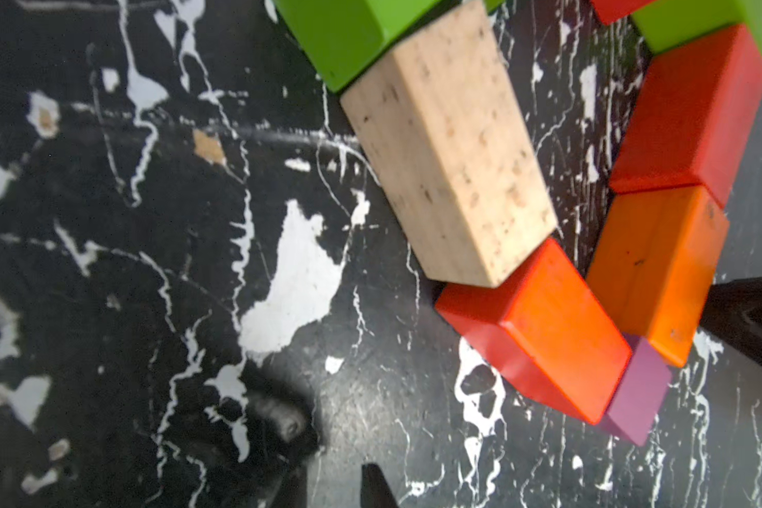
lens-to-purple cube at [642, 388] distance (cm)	12
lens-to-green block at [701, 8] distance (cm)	13
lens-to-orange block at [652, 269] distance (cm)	13
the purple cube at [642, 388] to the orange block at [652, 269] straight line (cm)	4
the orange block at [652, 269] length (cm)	5
